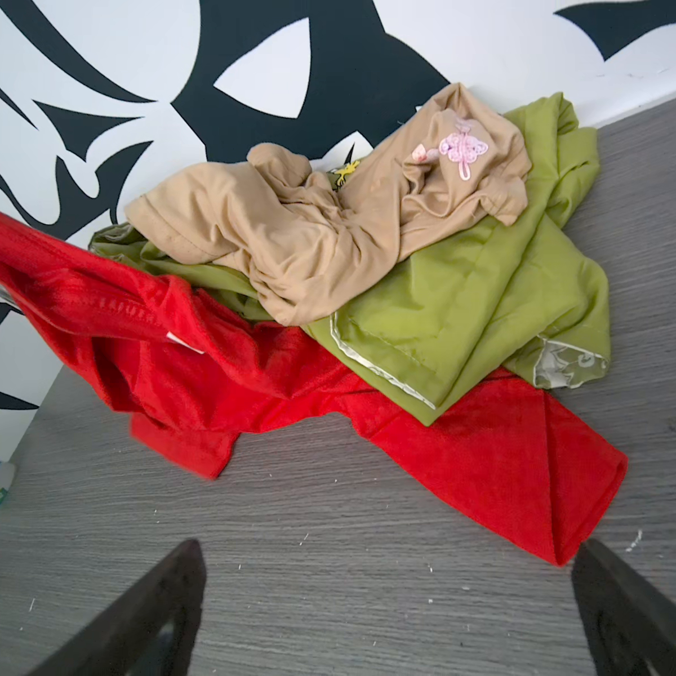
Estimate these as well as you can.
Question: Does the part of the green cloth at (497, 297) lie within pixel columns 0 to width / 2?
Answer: no

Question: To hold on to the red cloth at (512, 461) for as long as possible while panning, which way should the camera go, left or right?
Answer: right

